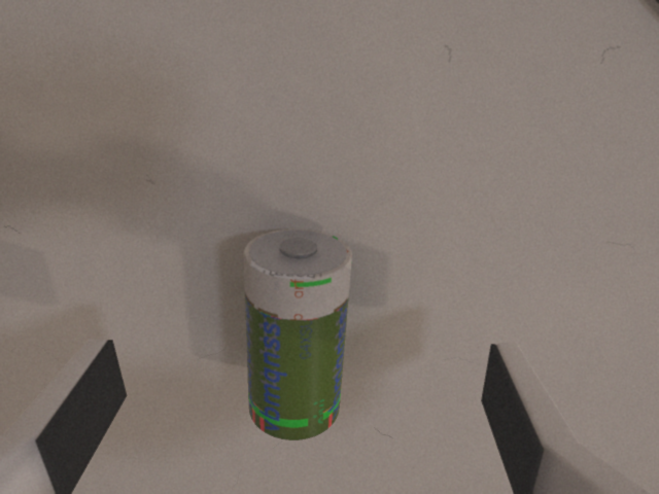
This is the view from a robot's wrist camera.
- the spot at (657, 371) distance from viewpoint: 14.6 cm
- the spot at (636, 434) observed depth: 15.8 cm
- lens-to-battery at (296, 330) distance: 11.1 cm
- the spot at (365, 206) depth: 12.5 cm
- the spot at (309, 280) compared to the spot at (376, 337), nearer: the spot at (309, 280)
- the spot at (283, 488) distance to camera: 17.4 cm
